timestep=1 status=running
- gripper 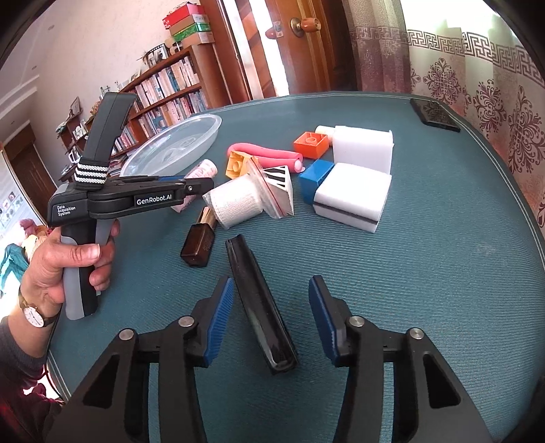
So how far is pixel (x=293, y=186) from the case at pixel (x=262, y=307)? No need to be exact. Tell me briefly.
Close to 14 cm.

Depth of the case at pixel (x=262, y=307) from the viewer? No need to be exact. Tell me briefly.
Estimated at 11 cm.

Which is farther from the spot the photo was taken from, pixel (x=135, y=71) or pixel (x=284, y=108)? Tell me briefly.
Pixel (x=135, y=71) is the more distant one.

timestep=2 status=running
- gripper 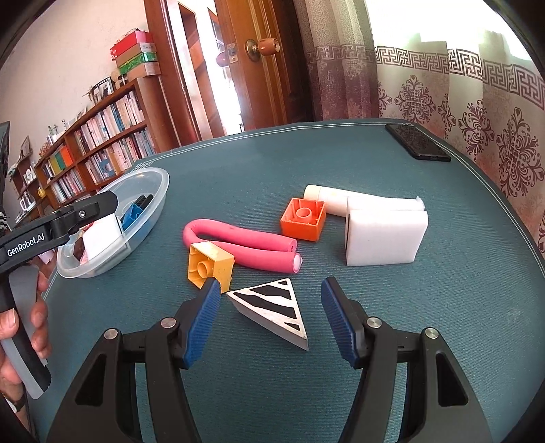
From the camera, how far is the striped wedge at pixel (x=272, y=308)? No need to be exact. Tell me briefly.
About 11 cm.

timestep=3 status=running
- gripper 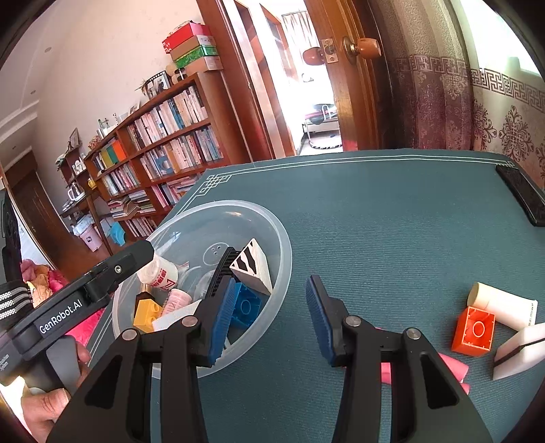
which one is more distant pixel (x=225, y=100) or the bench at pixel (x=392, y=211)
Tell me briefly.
Pixel (x=225, y=100), it's more distant.

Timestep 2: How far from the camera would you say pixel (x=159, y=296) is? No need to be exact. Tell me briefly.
Roughly 16 cm from the viewpoint.

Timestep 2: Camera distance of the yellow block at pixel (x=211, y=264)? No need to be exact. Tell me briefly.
It's 15 cm away.

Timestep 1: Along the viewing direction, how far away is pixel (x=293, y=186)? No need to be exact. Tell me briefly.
Roughly 21 cm.

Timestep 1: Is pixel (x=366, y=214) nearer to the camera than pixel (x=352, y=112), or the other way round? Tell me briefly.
Pixel (x=366, y=214), I think.

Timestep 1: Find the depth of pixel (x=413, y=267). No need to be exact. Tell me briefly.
Around 12 cm.

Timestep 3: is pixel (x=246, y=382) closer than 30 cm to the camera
yes

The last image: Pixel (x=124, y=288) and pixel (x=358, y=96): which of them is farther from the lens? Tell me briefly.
Pixel (x=358, y=96), I'd say.

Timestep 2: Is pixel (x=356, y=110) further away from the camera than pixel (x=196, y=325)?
yes

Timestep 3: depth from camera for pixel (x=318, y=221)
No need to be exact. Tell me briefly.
Its depth is about 25 cm.

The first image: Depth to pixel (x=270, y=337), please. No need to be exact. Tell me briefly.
It's 10 cm away.

